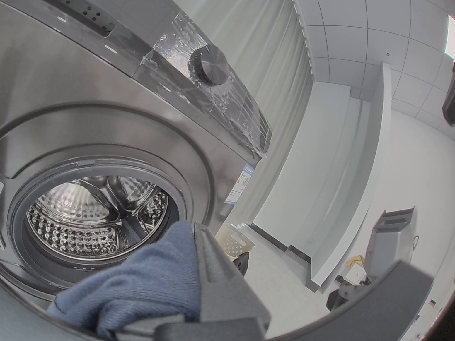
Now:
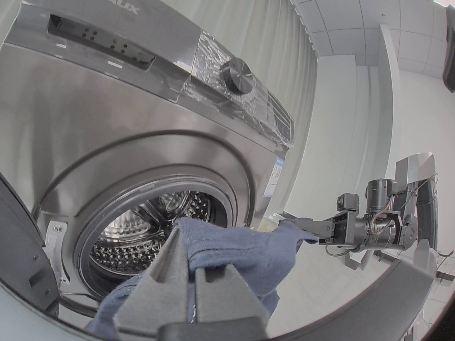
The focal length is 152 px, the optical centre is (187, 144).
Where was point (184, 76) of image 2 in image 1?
[146, 50]
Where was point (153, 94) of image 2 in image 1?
[109, 64]
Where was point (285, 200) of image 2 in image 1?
[256, 212]
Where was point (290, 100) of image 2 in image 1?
[278, 116]
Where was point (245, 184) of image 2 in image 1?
[205, 185]
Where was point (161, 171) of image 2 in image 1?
[107, 149]
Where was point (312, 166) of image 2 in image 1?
[288, 184]
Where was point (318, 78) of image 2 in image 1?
[310, 101]
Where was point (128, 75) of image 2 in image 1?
[87, 40]
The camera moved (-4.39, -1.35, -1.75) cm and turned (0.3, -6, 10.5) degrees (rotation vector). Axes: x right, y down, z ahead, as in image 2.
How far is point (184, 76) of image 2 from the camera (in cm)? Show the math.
Same point in image 1: (146, 50)
Lens distortion: too large to triangulate
Estimated depth ≈ 17.5 cm
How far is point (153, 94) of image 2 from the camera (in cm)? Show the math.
Same point in image 1: (109, 64)
Lens distortion: too large to triangulate
Estimated depth ≈ 16.7 cm
